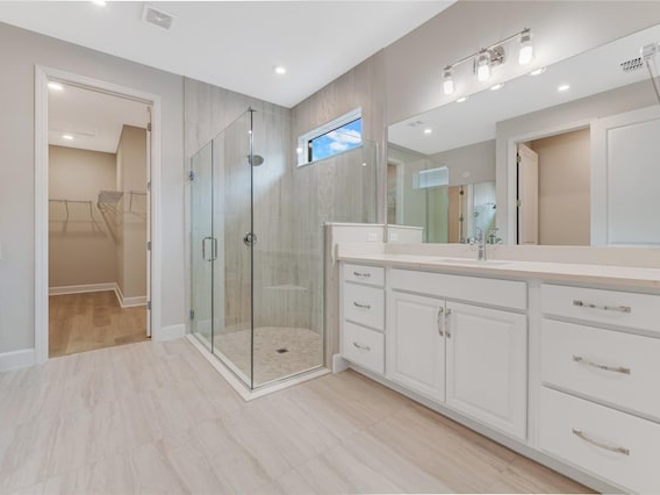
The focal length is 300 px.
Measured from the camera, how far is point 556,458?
1265 millimetres

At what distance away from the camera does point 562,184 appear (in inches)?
66.4

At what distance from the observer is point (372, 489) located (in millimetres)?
1194

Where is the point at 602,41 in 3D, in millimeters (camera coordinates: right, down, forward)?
(1352, -1026, 1551)

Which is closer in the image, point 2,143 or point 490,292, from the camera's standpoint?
point 490,292

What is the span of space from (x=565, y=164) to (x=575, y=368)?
1.08m

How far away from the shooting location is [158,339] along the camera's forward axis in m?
2.83

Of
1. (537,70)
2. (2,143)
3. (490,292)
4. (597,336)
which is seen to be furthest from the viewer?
(2,143)

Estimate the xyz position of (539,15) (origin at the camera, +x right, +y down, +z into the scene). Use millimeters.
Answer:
(1175, -1303, 1738)

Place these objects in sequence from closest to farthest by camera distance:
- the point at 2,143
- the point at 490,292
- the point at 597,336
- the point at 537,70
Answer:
the point at 597,336
the point at 490,292
the point at 537,70
the point at 2,143

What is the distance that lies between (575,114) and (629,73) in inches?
9.2

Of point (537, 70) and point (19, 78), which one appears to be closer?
point (537, 70)

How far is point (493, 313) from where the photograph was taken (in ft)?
4.67

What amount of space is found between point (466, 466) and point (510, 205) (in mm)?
1430

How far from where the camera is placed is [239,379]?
2061 mm

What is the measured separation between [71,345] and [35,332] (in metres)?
0.44

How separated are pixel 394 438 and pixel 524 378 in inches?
26.3

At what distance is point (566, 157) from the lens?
1.67 meters

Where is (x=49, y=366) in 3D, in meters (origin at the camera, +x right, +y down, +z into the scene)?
(-2.18, 0.92, 2.24)

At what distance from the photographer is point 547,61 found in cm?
171

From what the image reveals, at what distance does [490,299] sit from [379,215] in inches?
52.4

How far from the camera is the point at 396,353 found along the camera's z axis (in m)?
1.84

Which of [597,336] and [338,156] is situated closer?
[597,336]
